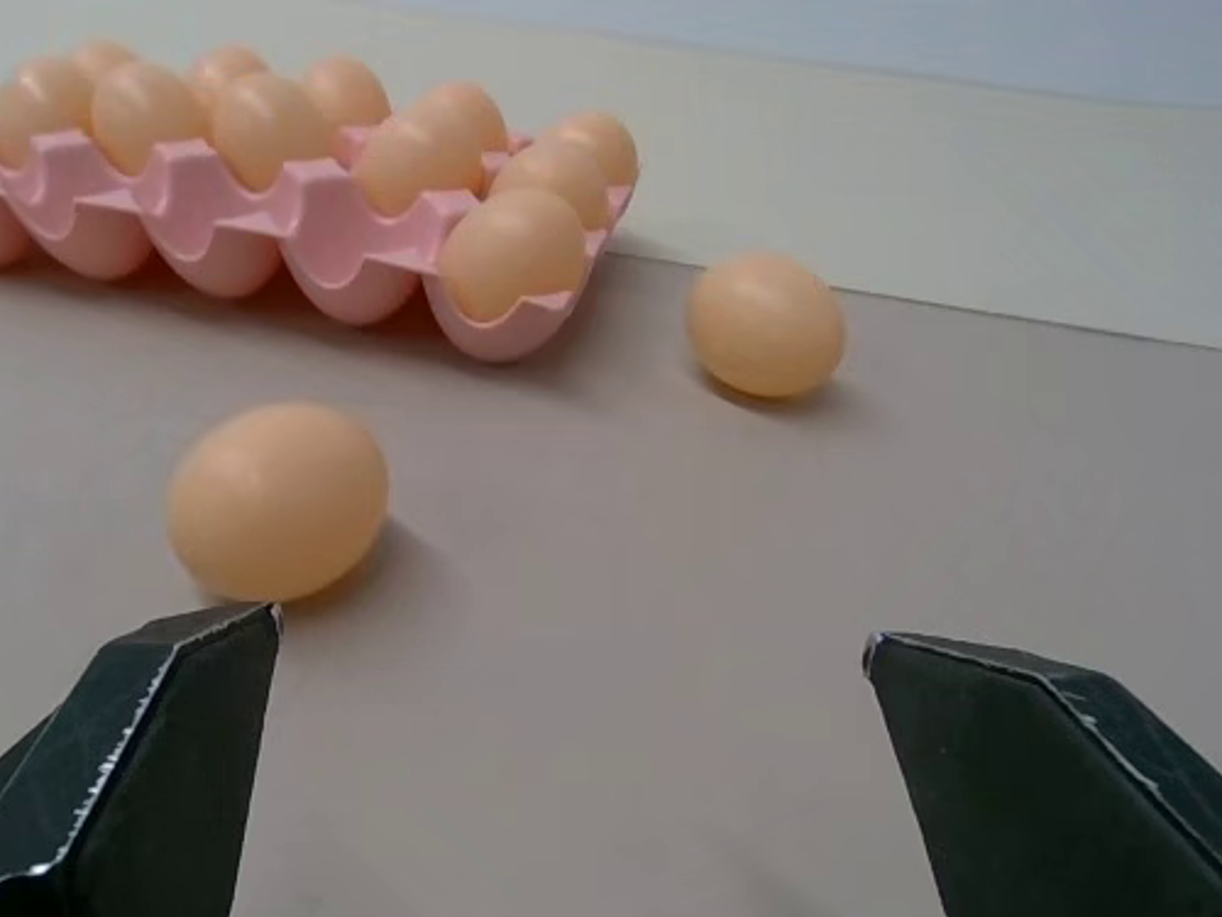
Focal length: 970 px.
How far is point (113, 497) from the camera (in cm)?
23.1
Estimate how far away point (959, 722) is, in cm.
8.5
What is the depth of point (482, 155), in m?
0.321
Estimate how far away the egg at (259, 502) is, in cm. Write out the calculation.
True size ≈ 4.3 cm
Endpoints: (169, 502), (387, 502)
Size in pixels = 387 - 169 = 218 px
Depth = focal length · true size / size in pixels = 970 · 4.3 / 218 = 19.1 cm
